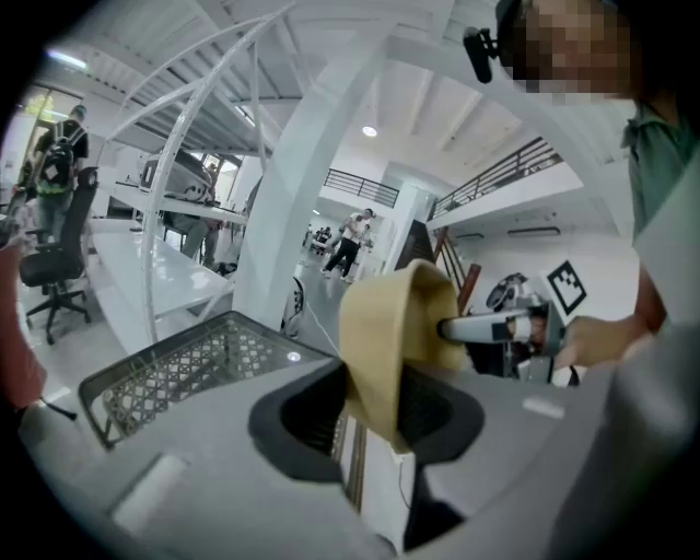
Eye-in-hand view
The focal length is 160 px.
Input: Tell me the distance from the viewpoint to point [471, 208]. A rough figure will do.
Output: Roughly 10 feet
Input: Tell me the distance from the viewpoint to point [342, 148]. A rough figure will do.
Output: Roughly 16 feet
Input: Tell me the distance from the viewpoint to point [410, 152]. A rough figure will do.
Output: Roughly 16 feet
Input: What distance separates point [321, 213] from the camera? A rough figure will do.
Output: Roughly 20 feet
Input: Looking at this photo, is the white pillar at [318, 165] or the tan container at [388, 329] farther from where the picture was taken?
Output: The white pillar
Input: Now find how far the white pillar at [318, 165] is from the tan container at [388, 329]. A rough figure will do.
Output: Roughly 3 feet
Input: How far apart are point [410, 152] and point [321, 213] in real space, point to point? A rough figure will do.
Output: Roughly 13 feet
